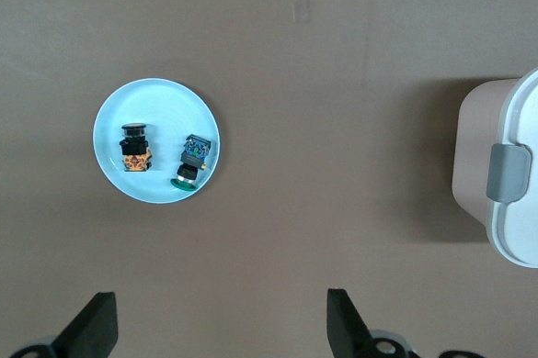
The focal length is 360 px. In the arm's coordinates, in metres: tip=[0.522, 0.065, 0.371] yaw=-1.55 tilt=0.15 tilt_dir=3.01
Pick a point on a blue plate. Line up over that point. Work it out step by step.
Blue plate: at (157, 92)
Where the gripper would land: (245, 145)
Offset right in the picture ≈ -0.123 m
Offset up in the picture ≈ 0.081 m
Picture right, in the arm's axes = (cos(yaw), sin(yaw)) = (cos(-1.55), sin(-1.55)) = (0.021, -1.000)
Picture up, in the arm's axes = (-sin(yaw), cos(yaw)) = (1.000, 0.021)
Move = offset right × picture right + offset up × picture up = -0.123 × (0.021, -1.000) + 0.081 × (1.000, 0.021) = (0.078, 0.125) m
Target = tip + move = (0.522, 0.065) + (0.078, 0.125) = (0.600, 0.190) m
Length of the move = √(0.078² + 0.125²) = 0.147 m
Lined up to begin with (within 0.02 m)? 0.147 ≥ 0.02, so no
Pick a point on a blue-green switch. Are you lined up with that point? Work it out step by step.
Blue-green switch: at (191, 162)
Where the gripper would land: (245, 145)
Offset right in the picture ≈ -0.075 m
Offset up in the picture ≈ -0.017 m
Picture right, in the arm's axes = (cos(yaw), sin(yaw)) = (cos(-1.55), sin(-1.55)) = (0.021, -1.000)
Picture up, in the arm's axes = (-sin(yaw), cos(yaw)) = (1.000, 0.021)
Move = offset right × picture right + offset up × picture up = -0.075 × (0.021, -1.000) + (-0.017) × (1.000, 0.021) = (-0.019, 0.075) m
Target = tip + move = (0.522, 0.065) + (-0.019, 0.075) = (0.503, 0.140) m
Length of the move = √((-0.019)² + 0.075²) = 0.077 m
Lined up (within 0.02 m)? 0.077 ≥ 0.02, so no
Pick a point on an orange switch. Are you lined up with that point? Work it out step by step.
Orange switch: at (136, 148)
Where the gripper would land: (245, 145)
Offset right in the picture ≈ -0.153 m
Offset up in the picture ≈ 0.004 m
Picture right, in the arm's axes = (cos(yaw), sin(yaw)) = (cos(-1.55), sin(-1.55)) = (0.021, -1.000)
Picture up, in the arm's axes = (-sin(yaw), cos(yaw)) = (1.000, 0.021)
Move = offset right × picture right + offset up × picture up = -0.153 × (0.021, -1.000) + 0.004 × (1.000, 0.021) = (0.001, 0.153) m
Target = tip + move = (0.522, 0.065) + (0.001, 0.153) = (0.523, 0.218) m
Length of the move = √(0.001² + 0.153²) = 0.153 m
Lined up (within 0.02 m)? 0.153 ≥ 0.02, so no
